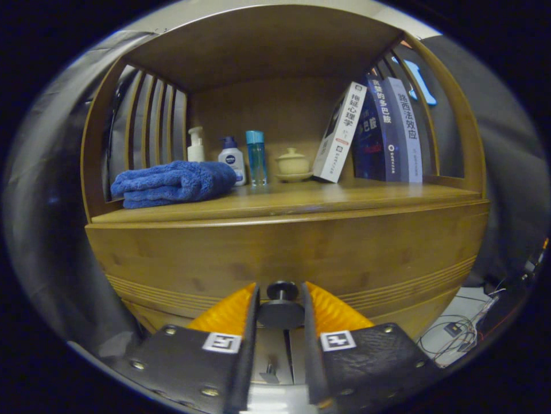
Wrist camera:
### Please determine how far apart point (249, 184) and the drawer seen at (283, 259) are. In centimetres, please.
35cm

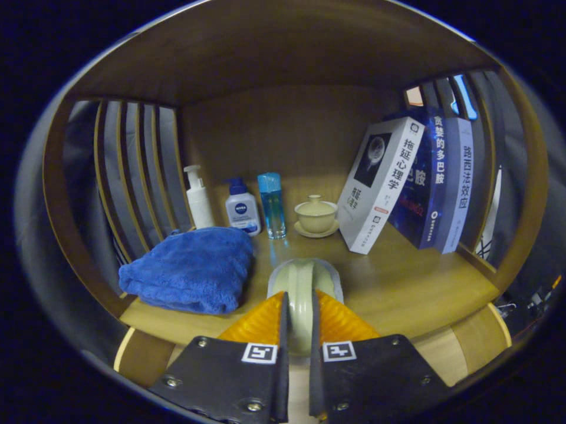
### Please determine how far apart the saucer seen at (316, 233) and the folded blue towel seen at (190, 268) are. In centimetres, please.
23cm

